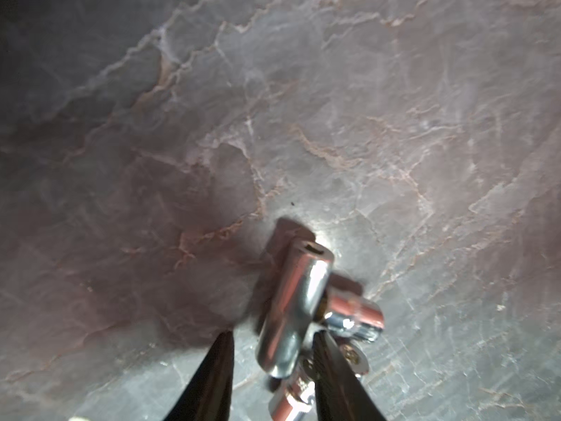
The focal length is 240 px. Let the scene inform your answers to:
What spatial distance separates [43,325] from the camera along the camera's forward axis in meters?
0.078

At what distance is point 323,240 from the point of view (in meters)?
0.099

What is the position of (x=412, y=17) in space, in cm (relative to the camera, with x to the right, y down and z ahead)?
(4.6, -6.3, 8.3)

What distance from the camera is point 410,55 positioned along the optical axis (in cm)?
8.7

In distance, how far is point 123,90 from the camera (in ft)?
0.218

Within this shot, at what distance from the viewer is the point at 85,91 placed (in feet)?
0.210

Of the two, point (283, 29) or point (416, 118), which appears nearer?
point (283, 29)

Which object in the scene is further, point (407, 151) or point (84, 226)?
point (407, 151)

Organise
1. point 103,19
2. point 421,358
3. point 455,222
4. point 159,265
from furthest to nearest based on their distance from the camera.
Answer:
point 421,358
point 455,222
point 159,265
point 103,19

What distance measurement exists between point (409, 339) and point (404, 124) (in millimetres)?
106

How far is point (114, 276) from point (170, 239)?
0.073ft

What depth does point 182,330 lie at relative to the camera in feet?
0.303

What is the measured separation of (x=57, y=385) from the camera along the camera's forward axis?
0.085 metres

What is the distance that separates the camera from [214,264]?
8.9cm

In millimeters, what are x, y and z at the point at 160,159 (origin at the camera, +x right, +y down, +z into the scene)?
(-38, -15, 74)

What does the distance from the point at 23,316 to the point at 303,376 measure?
0.104 meters

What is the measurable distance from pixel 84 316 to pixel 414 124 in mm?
139

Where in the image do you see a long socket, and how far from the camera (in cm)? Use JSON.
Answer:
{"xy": [298, 298], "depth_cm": 8.6}
